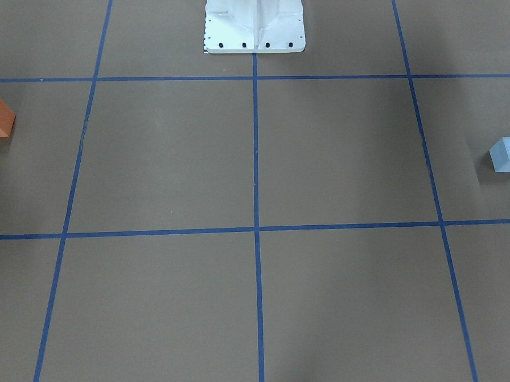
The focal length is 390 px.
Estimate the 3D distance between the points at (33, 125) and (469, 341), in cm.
104.7
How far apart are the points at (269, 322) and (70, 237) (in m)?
0.44
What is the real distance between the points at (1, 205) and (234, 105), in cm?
54.5
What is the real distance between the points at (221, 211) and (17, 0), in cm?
83.6
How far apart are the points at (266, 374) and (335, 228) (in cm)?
31.7
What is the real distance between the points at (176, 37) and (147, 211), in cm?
48.3
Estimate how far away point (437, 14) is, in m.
1.12
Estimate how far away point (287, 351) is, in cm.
73.8
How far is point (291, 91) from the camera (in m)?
0.98
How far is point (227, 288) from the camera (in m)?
0.78
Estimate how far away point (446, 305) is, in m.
0.79
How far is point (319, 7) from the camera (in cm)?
111.3
